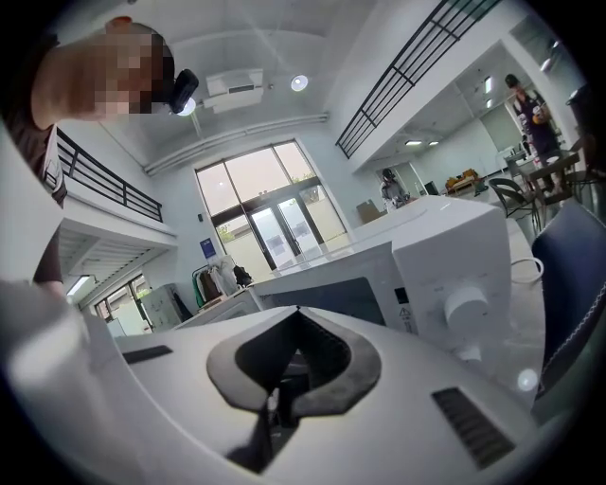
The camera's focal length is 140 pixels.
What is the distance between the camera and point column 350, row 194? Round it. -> It's 4.25 meters away.
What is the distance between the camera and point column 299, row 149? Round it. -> It's 4.35 meters away.
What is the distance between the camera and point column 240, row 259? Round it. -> It's 3.55 meters away.
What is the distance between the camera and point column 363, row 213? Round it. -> It's 4.08 meters away.
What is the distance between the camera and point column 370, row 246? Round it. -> It's 0.15 meters away.
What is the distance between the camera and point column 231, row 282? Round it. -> It's 2.88 meters away.
